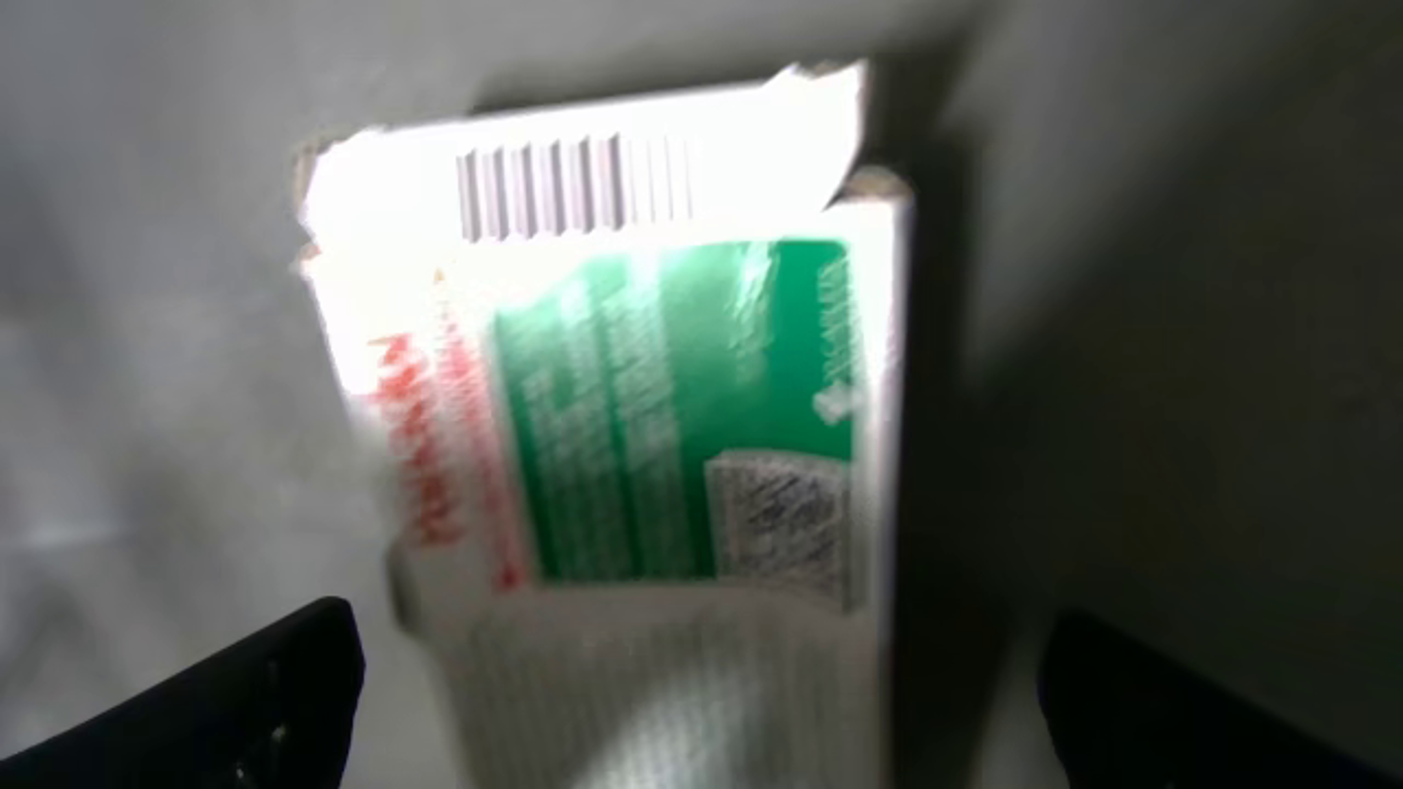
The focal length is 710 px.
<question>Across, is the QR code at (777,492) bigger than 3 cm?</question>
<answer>no</answer>
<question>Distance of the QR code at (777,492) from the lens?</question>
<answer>approximately 0.06 m</answer>
